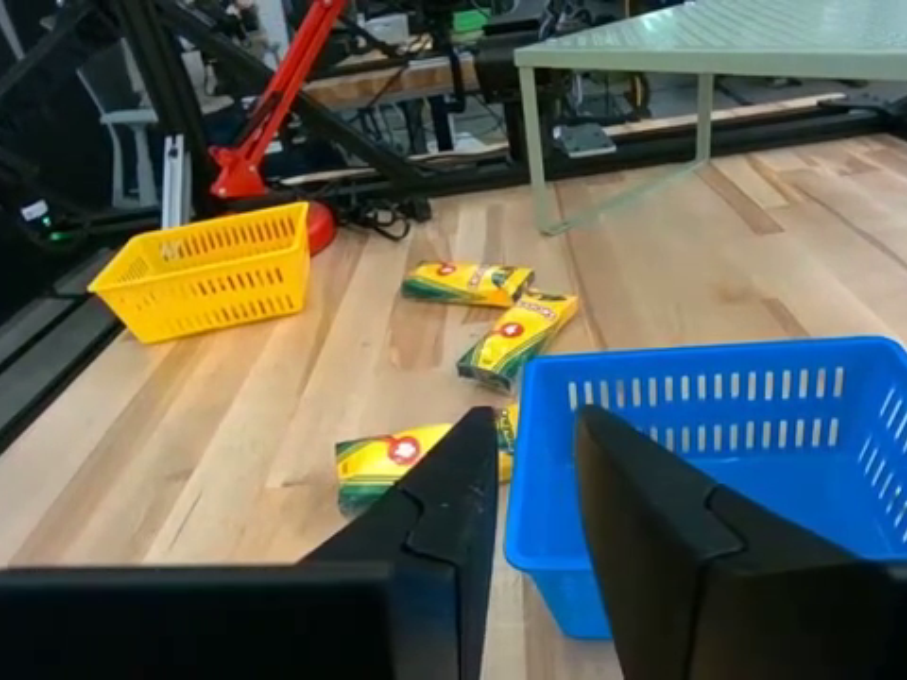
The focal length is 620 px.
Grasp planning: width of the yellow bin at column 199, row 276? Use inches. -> around 5.9 in
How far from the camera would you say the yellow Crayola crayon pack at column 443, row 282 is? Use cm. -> around 45.5 cm
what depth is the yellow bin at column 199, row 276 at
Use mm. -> around 443 mm
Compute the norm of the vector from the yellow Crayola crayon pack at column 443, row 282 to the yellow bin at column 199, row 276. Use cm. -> around 17.7 cm
